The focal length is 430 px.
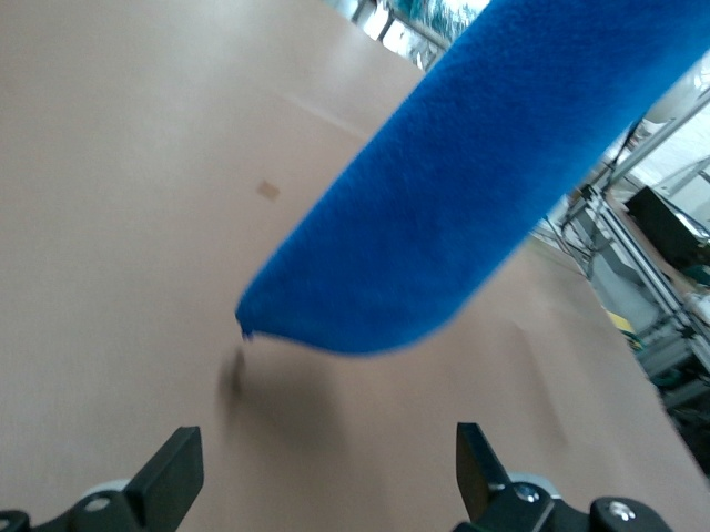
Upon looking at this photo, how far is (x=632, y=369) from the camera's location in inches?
29.66

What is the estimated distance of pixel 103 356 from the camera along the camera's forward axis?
0.956ft

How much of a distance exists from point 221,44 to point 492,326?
0.635 meters

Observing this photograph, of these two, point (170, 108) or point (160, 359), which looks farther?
point (170, 108)

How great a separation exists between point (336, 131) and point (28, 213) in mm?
509

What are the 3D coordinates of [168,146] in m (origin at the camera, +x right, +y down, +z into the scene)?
(-0.210, -0.137, 0.471)

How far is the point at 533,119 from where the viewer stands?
0.622 ft

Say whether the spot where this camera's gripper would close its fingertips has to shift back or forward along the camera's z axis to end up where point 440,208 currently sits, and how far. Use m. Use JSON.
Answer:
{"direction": "forward", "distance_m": 0.051}

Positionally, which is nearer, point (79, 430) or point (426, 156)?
point (426, 156)

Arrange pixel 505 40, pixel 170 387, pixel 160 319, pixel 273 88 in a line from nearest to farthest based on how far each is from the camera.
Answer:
1. pixel 505 40
2. pixel 170 387
3. pixel 160 319
4. pixel 273 88

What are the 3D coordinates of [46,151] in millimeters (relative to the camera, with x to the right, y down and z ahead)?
(-277, -106, 377)

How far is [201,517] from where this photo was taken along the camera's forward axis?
0.260 metres

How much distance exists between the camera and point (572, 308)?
2.596 ft

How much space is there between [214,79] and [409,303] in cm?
54.5

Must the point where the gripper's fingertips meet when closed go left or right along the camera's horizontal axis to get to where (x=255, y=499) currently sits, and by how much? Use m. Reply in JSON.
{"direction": "left", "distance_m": 0.058}

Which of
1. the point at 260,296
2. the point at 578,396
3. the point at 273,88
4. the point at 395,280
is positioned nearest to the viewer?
the point at 395,280

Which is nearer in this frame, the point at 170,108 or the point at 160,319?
the point at 160,319

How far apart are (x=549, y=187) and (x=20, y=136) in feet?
1.410

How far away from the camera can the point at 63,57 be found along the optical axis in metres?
0.477

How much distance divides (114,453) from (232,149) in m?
0.383

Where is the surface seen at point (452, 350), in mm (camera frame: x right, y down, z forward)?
(110, 94, 506)

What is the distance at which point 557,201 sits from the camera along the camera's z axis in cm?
21.8

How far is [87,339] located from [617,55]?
1.125 feet

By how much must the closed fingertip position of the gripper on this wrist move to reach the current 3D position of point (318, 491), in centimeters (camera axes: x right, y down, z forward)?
(-1.8, 9.8, 14.6)

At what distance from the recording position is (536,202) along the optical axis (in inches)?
8.35

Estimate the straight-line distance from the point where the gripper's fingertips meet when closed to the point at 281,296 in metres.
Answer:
0.111

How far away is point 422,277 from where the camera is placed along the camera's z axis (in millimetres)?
236
